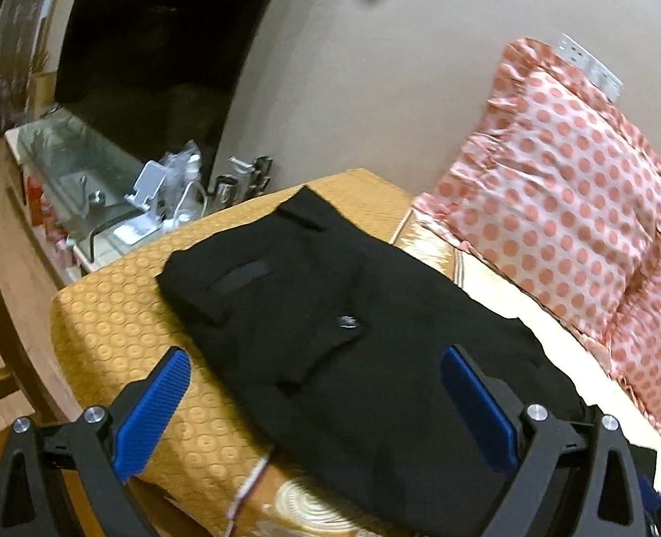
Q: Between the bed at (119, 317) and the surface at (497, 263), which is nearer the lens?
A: the bed at (119, 317)
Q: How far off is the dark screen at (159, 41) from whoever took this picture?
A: 50.8 centimeters
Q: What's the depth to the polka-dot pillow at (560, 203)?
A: 40.9 centimeters
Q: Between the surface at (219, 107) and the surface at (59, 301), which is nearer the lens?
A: the surface at (59, 301)
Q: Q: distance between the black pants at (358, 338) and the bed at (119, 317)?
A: 15.2 centimeters
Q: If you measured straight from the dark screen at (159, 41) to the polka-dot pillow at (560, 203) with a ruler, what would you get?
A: 93.6 centimeters
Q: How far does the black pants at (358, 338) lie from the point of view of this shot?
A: 18.8 centimeters
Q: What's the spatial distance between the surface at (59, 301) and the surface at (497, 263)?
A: 57.5 centimeters
